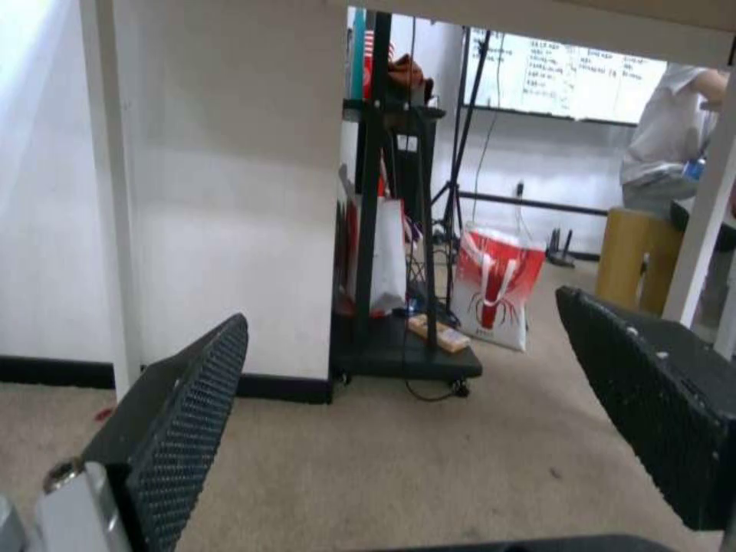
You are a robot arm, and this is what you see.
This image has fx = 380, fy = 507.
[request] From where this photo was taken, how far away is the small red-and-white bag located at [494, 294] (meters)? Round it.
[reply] 1.33 meters.
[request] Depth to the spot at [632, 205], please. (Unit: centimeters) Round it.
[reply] 190 centimeters.
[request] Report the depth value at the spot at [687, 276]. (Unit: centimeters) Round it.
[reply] 83 centimeters.
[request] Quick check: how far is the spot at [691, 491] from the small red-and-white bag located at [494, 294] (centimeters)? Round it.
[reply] 132 centimeters.
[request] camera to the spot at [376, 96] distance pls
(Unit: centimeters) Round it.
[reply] 91 centimeters.
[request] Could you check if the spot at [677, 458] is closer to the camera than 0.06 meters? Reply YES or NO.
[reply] NO.
